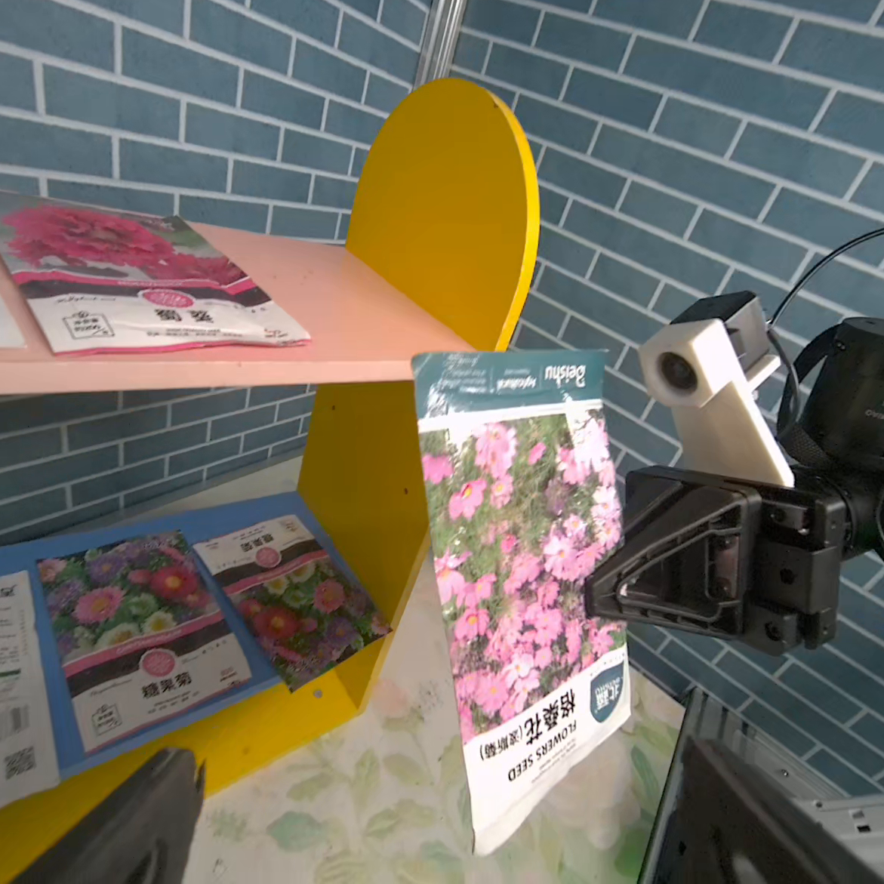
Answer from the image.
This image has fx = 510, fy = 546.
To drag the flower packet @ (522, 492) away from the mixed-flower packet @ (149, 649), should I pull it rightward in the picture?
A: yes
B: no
A
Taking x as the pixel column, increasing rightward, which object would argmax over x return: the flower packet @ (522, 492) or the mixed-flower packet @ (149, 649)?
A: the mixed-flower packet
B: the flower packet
B
